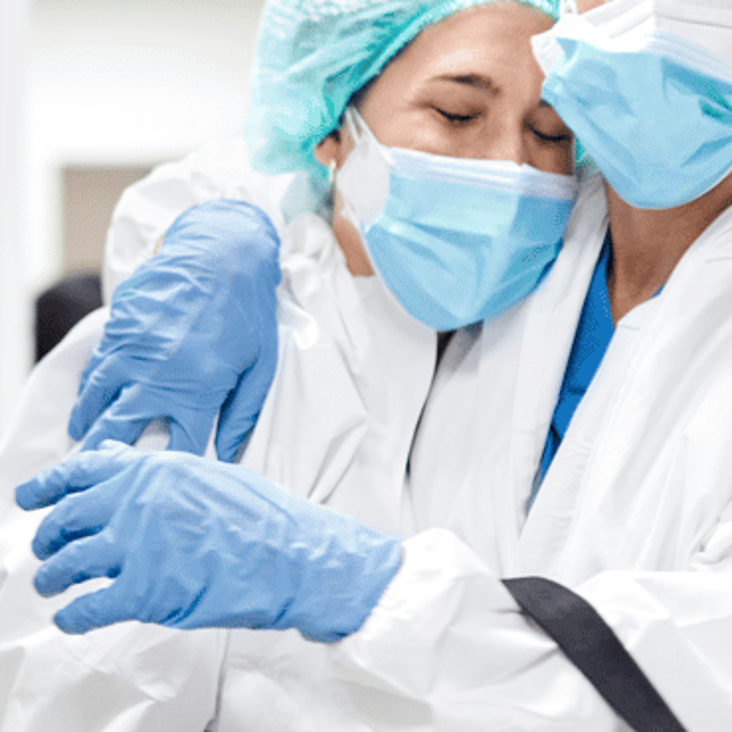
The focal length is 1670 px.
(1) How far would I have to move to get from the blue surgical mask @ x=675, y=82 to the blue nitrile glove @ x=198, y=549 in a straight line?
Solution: ~36.8 centimetres
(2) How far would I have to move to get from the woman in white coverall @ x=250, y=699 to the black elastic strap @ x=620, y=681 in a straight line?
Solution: ~24.5 centimetres
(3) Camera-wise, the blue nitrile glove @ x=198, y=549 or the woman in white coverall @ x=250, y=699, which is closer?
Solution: The blue nitrile glove
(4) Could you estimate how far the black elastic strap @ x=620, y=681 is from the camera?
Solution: ~75.8 centimetres
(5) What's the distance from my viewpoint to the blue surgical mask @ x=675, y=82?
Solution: ~92.1 centimetres
